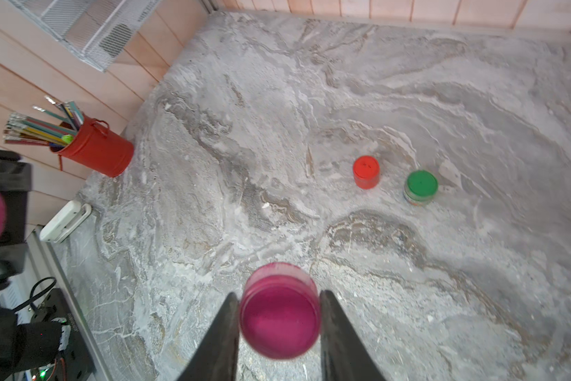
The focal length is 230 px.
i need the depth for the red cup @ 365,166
300mm

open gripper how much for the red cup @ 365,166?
32mm

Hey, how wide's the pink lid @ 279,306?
29mm

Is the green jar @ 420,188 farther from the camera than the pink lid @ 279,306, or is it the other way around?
the green jar

